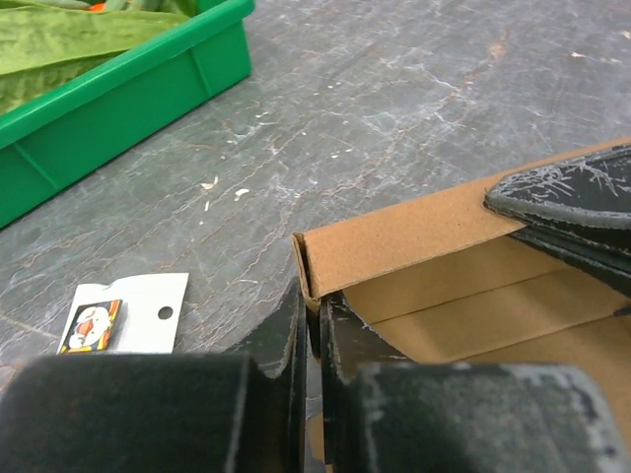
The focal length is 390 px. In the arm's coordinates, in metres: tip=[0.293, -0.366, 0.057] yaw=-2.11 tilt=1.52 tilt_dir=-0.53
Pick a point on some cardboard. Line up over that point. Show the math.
Cardboard: pixel (399, 246)
Going straight down, the gripper lands at: (315, 287)
Error right in the image ≈ 0.029 m
Error up in the image ≈ -0.009 m, ignoring height (the point only appears above the landing spot because of the viewpoint)
Image right, in the arm's axes = (cos(yaw), sin(yaw)) = (cos(-2.11), sin(-2.11)) = (-0.513, -0.858)
Image up, in the arm's axes = (-sin(yaw), cos(yaw)) = (0.858, -0.513)
Move = error right · image right + error up · image up = 0.029 · (-0.513, -0.858) + (-0.009) · (0.858, -0.513) = (-0.023, -0.020) m
Target = tip + move = (0.293, -0.366) + (-0.023, -0.020) = (0.270, -0.386) m
Length of the move = √((-0.023)² + (-0.020)²) = 0.030 m
Lined up before moving (within 0.02 m)? 0.030 ≥ 0.02, so no
